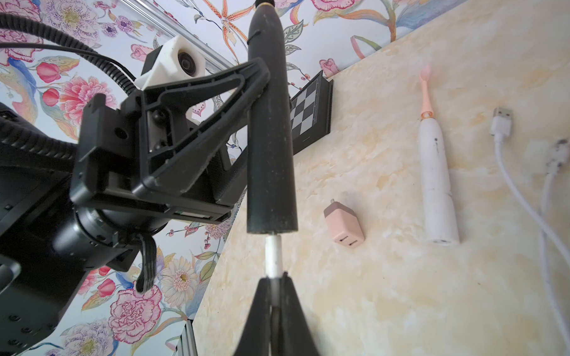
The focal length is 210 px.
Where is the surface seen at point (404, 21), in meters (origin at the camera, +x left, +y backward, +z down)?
(-0.211, -0.377, -0.259)

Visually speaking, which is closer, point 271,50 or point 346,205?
point 271,50

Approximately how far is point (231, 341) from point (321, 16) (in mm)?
634

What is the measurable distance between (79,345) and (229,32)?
859mm

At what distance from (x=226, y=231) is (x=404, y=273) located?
0.594 meters

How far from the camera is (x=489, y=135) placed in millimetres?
216

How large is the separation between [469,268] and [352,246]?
11.6 centimetres

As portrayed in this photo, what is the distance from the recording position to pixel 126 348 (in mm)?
579

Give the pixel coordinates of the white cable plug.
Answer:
(273, 255)

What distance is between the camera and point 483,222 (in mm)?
194

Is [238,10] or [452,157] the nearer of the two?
[452,157]

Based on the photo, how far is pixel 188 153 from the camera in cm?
9.7

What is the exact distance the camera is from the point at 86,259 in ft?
0.455

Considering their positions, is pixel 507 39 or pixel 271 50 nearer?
pixel 271 50

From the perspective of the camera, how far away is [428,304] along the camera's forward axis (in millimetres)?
201

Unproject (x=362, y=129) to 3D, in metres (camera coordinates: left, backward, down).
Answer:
(-0.130, -0.360, -0.078)

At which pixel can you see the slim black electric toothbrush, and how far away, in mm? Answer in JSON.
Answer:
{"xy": [270, 173], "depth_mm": 95}

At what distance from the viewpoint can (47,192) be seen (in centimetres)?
12.3

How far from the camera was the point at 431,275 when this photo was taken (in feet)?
0.684
